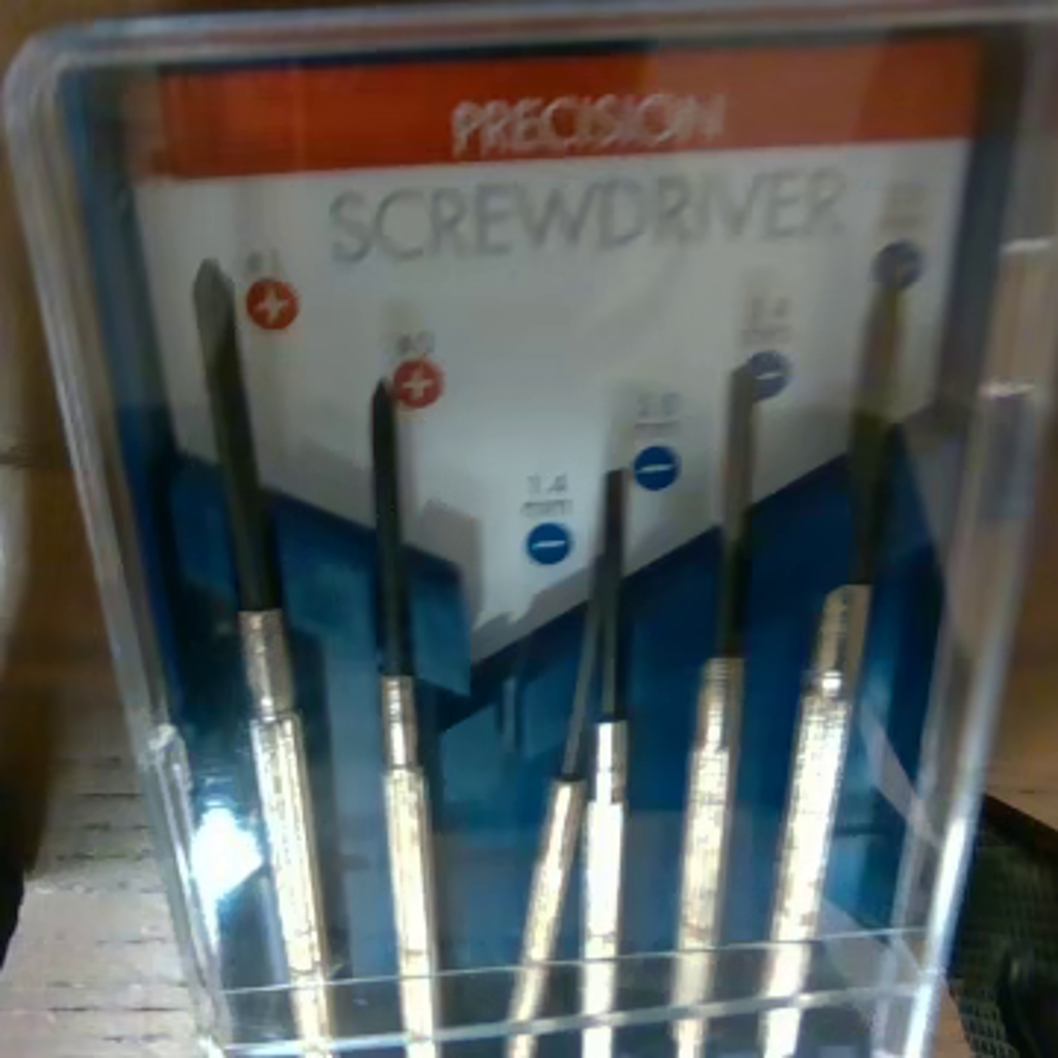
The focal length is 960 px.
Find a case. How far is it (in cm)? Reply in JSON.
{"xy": [551, 292], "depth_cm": 7.4}
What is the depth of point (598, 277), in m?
0.074
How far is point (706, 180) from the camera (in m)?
0.072
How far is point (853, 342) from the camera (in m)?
0.077
